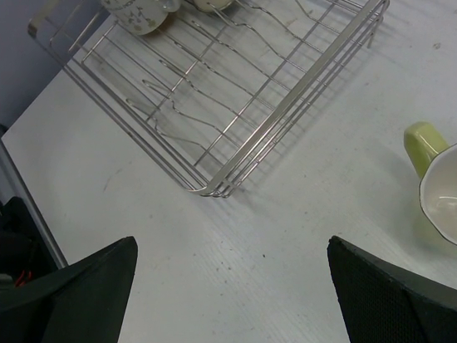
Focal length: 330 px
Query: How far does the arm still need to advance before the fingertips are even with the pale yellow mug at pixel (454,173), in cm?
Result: 9.9 cm.
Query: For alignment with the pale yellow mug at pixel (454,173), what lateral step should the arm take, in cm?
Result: 18.0 cm to the right.
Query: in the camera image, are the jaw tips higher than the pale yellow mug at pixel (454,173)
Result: No.
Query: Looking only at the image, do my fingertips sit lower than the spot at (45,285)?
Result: No.
